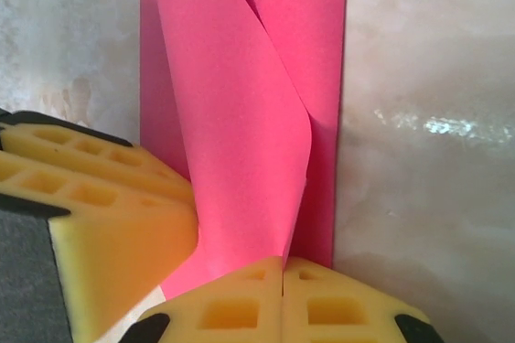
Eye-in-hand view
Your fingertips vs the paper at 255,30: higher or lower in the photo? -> The fingertips are lower in the photo.
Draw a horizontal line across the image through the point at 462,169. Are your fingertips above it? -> No.
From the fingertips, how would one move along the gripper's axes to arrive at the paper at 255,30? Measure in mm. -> Should be 8 millimetres left, 57 millimetres up and 28 millimetres forward.
